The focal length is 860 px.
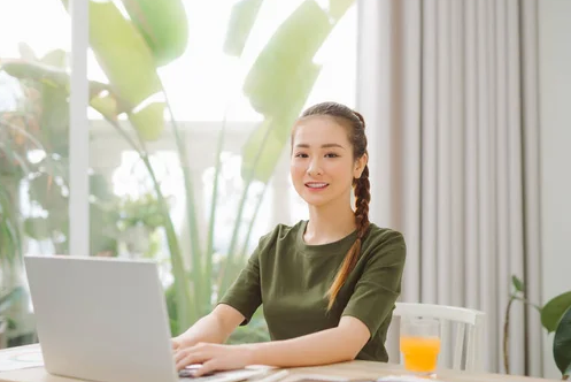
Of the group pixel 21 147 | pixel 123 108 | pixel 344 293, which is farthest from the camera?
pixel 123 108

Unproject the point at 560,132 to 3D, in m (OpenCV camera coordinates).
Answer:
(1.04, -0.22, 3.29)

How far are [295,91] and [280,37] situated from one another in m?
0.25

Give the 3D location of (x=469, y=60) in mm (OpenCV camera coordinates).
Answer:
(717, -509, 3375)

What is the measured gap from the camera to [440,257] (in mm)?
3334

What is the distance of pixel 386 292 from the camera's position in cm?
173

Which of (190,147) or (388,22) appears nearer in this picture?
(388,22)

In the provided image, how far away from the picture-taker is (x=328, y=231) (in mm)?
1948

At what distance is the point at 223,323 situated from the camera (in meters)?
1.91

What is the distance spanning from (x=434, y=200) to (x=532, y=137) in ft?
1.49

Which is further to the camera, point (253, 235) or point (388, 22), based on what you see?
point (253, 235)

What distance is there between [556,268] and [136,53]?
1.85 m

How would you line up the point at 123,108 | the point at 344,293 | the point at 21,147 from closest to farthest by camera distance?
the point at 344,293, the point at 21,147, the point at 123,108

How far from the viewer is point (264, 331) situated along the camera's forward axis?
13.2 ft

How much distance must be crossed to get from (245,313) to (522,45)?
197 cm

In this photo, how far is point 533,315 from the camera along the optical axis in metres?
3.35

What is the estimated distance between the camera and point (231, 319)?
1.93 meters

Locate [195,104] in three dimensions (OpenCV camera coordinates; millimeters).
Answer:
(-425, -411, 4081)

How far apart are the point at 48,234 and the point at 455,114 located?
1.60 metres

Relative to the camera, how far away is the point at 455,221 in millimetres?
3371

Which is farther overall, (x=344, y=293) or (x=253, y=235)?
(x=253, y=235)

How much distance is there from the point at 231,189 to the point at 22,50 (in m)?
1.32

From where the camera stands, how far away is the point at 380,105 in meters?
3.32
